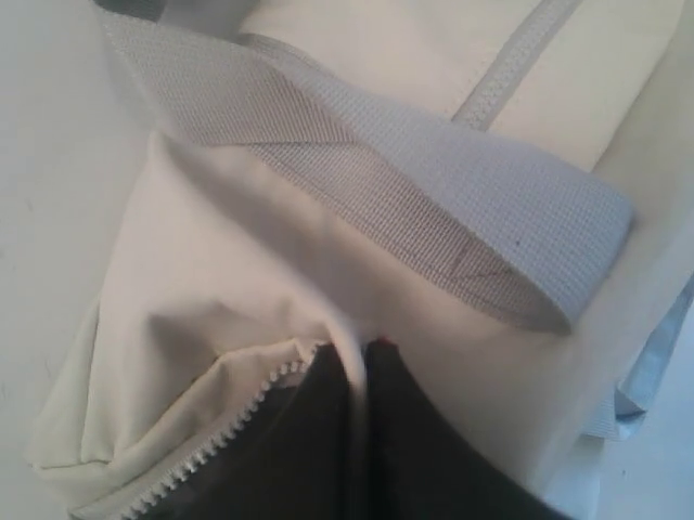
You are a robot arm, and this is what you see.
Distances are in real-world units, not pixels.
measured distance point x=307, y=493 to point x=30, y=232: 15.8 cm.
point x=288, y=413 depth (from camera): 8.7 cm.
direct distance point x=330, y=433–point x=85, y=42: 17.2 cm.
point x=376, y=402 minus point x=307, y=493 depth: 2.7 cm.
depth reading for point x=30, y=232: 18.2 cm.
